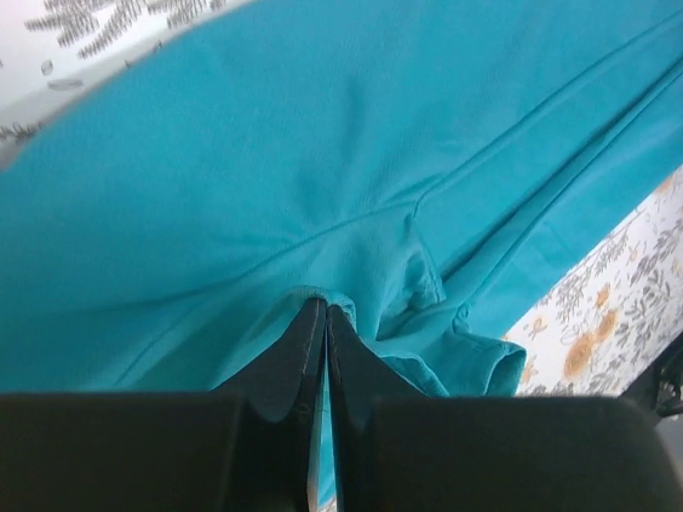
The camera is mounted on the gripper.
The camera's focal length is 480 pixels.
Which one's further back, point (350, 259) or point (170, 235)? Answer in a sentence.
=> From the camera's viewpoint, the farther of point (350, 259) and point (170, 235) is point (350, 259).
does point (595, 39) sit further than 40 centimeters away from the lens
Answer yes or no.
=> no
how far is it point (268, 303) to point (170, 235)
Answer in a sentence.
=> The distance of point (268, 303) from point (170, 235) is about 5.0 centimeters.
